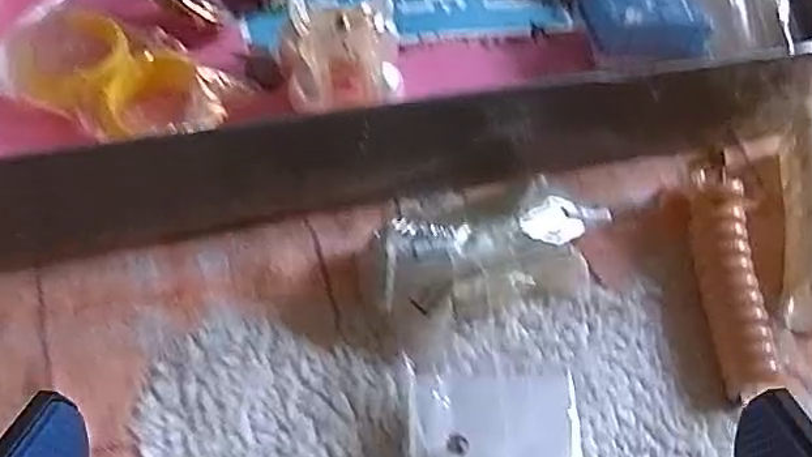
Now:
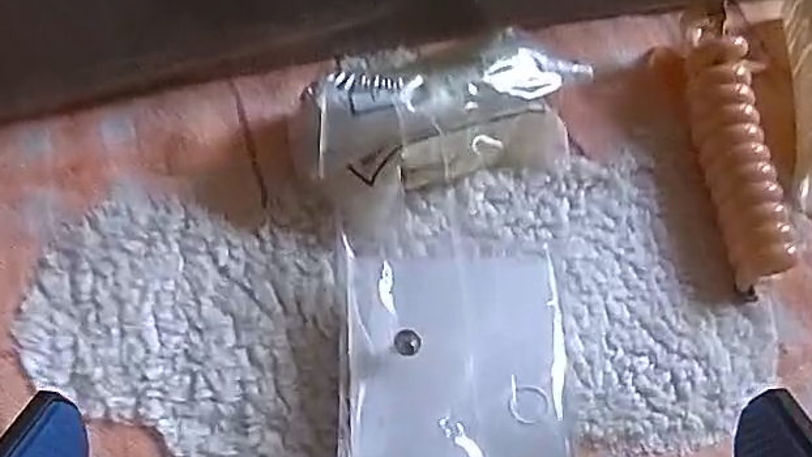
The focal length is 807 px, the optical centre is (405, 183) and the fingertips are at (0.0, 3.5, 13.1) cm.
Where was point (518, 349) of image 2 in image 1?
[545, 448]
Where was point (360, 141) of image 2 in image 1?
[420, 280]
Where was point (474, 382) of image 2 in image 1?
out of view
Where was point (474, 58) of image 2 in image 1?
[512, 207]
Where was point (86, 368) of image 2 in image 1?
out of view
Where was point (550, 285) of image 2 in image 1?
[570, 395]
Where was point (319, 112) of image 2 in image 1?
[386, 257]
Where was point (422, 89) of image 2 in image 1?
[470, 237]
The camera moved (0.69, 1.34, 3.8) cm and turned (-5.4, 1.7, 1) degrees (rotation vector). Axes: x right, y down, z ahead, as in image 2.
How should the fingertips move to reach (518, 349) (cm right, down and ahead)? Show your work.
In image 1: (545, 448)
Lens distortion: too large to triangulate
Depth by eye ≈ 14.6 cm
Right of the camera = (x - centre x) · depth / focal length = (518 - 405) · 14.6 / 807 = 2.0 cm
Down from the camera = (y - centre y) · depth / focal length = (349 - 183) · 14.6 / 807 = 3.0 cm
From the fingertips = (right, down, depth) - fingertips = (2.0, 3.0, 14.6) - (0.0, 3.5, 13.1) = (2.0, -0.5, 1.5) cm
Would closing now pinch that exact spot? no
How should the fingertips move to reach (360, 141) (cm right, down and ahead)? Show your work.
In image 1: (420, 280)
Lens distortion: small
Corrected for the turn = (420, 280) rotated by (5.4, -1.7, -1) degrees = (397, 203)
Shift in y = 203 - 141 = 62 px
Pixels from centre = 203 - 183 = 20 px
Depth = (focal length · move down - pixels from centre · move ahead) / shift = (807 · 1.34 - 20 · 3.8) / 62 = (1081.38 - 76) / 62 = 1005.38 / 62 = 16.2 cm
Right of the camera = (x - centre x) · depth / focal length = (360 - 405) · 16.2 / 807 = -0.9 cm
Down from the camera = (y - centre y) · depth / focal length = (141 - 183) · 16.2 / 807 = -0.8 cm
From the fingertips = (right, down, depth) - fingertips = (-0.9, -0.8, 16.2) - (0.0, 3.5, 13.1) = (-0.9, -4.3, 3.1) cm
Would closing now pinch that exact spot? no
